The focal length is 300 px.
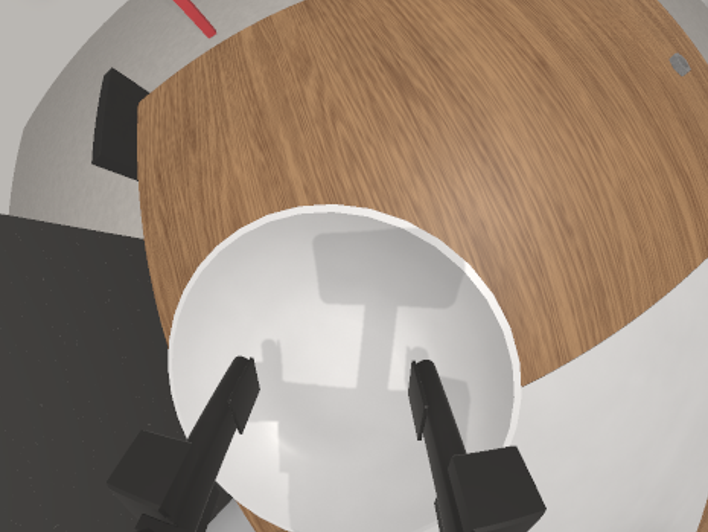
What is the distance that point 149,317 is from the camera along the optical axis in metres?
0.424

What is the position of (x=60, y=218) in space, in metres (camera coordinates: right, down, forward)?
(-2.347, -0.399, 1.526)

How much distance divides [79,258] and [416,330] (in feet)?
1.563

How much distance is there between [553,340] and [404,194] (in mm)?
107

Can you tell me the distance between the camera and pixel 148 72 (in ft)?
4.630

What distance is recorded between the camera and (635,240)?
0.380ft

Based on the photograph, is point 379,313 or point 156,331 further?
point 156,331

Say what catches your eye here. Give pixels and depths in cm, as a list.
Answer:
- bowl [341, 366]: 13.9 cm

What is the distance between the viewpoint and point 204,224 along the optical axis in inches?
6.50

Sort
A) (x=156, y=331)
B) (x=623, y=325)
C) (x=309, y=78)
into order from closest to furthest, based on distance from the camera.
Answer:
(x=623, y=325)
(x=309, y=78)
(x=156, y=331)

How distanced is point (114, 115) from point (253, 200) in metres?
1.183

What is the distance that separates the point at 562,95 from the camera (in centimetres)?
12.9

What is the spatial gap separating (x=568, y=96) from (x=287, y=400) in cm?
24.2

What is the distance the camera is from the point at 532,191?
0.131 metres

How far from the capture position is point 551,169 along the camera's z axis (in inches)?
5.08

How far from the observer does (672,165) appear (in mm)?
109

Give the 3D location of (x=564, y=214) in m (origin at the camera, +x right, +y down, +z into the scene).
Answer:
(0.109, -0.028, 0.127)

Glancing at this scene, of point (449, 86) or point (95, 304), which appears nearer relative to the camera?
point (449, 86)
